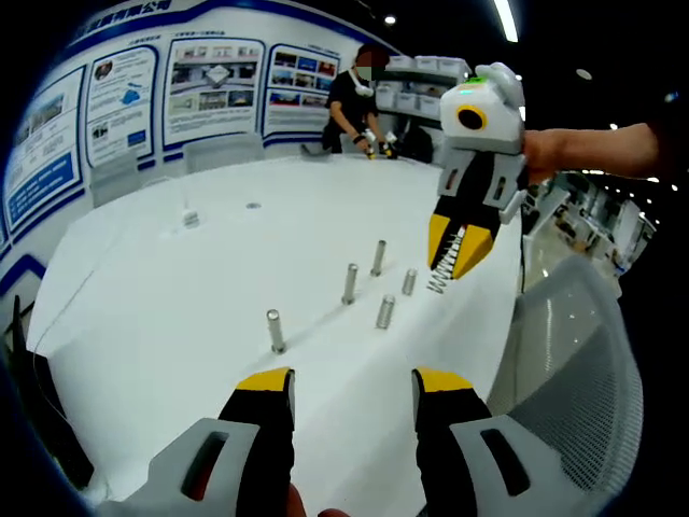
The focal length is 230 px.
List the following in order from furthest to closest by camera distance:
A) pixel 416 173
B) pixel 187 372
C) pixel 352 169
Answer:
pixel 416 173 > pixel 352 169 > pixel 187 372

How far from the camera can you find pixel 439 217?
187mm

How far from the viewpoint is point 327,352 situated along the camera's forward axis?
236 millimetres

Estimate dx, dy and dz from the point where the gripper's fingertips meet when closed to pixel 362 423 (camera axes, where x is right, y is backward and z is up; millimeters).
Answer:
(9, -58, -89)

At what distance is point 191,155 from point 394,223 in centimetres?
95.0

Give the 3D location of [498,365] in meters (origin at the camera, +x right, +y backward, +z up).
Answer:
(0.199, -0.234, -0.135)

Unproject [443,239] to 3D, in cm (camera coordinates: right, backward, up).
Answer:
(8.0, -18.4, 2.1)

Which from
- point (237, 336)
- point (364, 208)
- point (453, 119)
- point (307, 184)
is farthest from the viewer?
point (307, 184)

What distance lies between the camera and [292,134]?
2223 millimetres

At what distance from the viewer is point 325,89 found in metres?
2.151

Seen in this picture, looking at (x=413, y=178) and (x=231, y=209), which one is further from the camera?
(x=413, y=178)

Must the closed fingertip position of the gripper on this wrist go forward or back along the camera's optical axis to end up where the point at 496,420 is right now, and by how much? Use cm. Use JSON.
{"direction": "back", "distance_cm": 6.4}

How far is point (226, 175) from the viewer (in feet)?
2.532

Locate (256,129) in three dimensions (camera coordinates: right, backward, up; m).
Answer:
(-0.934, -1.886, 1.358)

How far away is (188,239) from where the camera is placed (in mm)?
373

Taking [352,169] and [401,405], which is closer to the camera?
[401,405]

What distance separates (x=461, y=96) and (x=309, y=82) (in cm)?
269.1

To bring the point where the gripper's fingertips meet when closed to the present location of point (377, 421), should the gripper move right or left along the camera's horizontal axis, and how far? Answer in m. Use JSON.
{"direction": "right", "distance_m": 0.023}

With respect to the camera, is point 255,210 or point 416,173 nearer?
point 255,210

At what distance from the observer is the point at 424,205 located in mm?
712

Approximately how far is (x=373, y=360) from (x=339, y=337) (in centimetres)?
4.7

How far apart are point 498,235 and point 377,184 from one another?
18.89 inches

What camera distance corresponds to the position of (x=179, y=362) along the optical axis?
18.3 cm

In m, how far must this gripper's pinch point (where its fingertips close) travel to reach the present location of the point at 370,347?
0.140

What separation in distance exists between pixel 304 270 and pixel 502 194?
285mm

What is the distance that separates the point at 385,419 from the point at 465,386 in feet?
0.458

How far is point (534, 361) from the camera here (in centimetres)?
22.5
